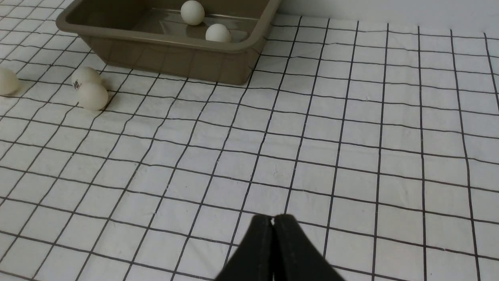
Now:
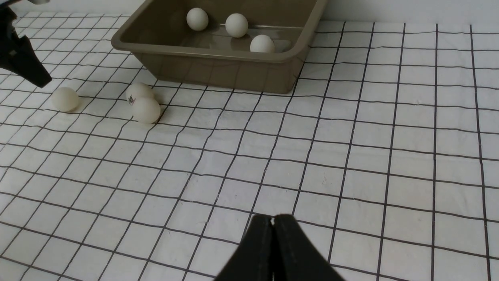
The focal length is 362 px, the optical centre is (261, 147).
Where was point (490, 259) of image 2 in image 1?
[427, 248]
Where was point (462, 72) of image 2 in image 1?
[409, 71]
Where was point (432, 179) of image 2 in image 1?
[376, 172]
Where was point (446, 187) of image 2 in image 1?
[389, 180]
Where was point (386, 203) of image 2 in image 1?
[333, 195]
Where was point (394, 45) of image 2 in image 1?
[347, 42]
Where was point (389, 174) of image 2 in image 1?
[337, 167]
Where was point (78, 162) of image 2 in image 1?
[16, 149]
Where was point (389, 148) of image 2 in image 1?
[338, 142]
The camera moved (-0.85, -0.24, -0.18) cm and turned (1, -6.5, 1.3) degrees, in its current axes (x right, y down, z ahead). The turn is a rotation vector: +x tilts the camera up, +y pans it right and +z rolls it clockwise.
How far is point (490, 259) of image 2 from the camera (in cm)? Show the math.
In image 1: (427, 248)
Lens distortion: small
Corrected for the turn = (427, 248) rotated by (-1, 6.5, -1.3) degrees = (483, 257)
Disparity in x = 483 - 490 = -7 px, too small to triangulate
Depth by eye ~ 34.4 cm
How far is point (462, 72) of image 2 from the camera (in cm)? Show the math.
In image 1: (409, 71)
Lens distortion: small
Corrected for the turn = (409, 71) rotated by (-1, 6.5, -1.3) degrees = (457, 70)
Disparity in x = 457 - 462 = -5 px, too small to triangulate
Depth by eye ~ 50.7 cm
